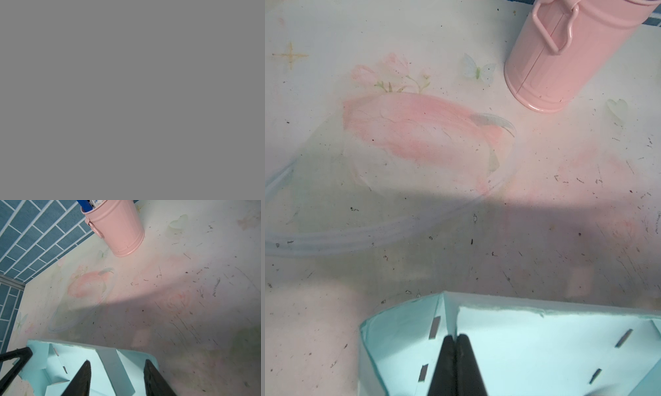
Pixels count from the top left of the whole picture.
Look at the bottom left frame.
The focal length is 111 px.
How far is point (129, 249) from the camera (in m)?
0.263
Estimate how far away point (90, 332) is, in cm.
26.2
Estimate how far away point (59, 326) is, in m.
0.335
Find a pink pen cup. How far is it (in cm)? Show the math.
Location: (117, 228)
Endpoints: (96, 234), (139, 218)
Apparent span = sqrt((139 - 96)^2 + (234 - 218)^2) = 46 px
Physical span: about 9.6 cm
Distance from the camera = focal length * physical span / apparent span = 111 * 9.6 / 46 = 23.2 cm
